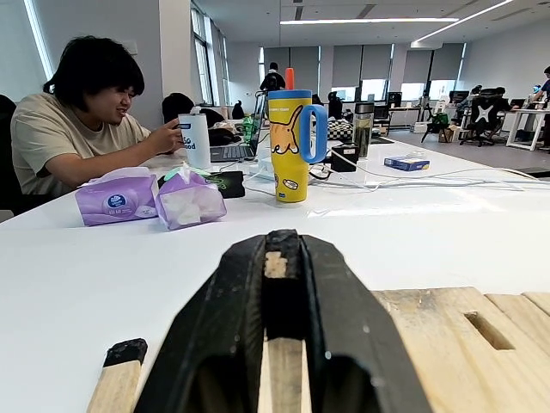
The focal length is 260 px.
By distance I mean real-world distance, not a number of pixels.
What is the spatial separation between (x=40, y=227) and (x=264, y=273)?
47.4cm

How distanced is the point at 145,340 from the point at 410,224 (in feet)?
1.132

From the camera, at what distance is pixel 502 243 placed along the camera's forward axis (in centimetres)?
31.4

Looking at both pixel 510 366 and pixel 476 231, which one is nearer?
pixel 510 366

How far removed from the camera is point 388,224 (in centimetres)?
37.1

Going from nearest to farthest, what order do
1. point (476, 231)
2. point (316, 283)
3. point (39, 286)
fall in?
point (316, 283), point (39, 286), point (476, 231)

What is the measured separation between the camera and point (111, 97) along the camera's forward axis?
2.688 ft

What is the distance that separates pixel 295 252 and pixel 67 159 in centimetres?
90.7

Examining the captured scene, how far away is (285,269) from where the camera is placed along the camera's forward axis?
0.243 ft

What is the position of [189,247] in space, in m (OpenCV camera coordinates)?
(-0.114, 0.029, 0.327)

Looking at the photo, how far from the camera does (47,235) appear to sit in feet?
1.204

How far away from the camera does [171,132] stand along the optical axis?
846 mm

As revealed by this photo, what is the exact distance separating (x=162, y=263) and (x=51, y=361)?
127 millimetres

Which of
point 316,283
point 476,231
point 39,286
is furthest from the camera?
point 476,231

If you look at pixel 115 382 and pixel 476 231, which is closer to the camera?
pixel 115 382

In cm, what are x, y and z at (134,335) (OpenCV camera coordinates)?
(-11.3, 8.7, 20.3)

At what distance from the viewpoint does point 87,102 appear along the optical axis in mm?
818

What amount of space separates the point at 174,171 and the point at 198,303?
369mm

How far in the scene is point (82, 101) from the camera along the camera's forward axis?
0.816m

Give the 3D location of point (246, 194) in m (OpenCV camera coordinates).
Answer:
(-0.066, -0.057, 0.509)

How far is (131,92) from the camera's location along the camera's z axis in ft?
2.768

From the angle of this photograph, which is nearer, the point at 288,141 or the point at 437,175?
the point at 288,141

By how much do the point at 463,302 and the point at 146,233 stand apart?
36.6 centimetres
